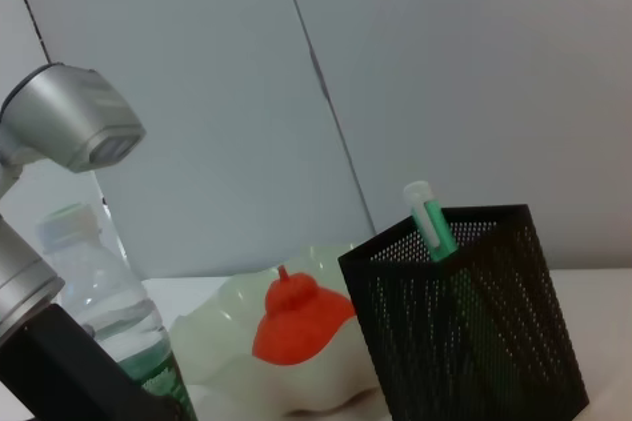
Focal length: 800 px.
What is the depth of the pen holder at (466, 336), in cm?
39.8
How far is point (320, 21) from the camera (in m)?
0.71
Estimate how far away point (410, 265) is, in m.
0.37
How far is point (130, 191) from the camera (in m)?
0.98
